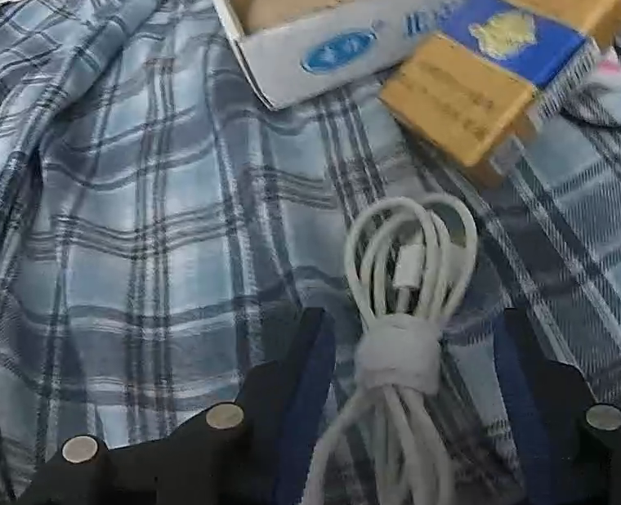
Between pixel (474, 440) and the blue plaid cloth at (88, 171), how far is it (millimetres)? A rough figure will do. Answer in a sentence. Answer: I get 207 mm.
Please report the distance between the lens and the blue plaid cloth at (88, 171). (in millimetres) A rough figure will do. Answer in a sentence. Answer: That's 231 mm.
Assess if pixel (474, 440) is at a larger distance from the camera than pixel (296, 179). Answer: No.
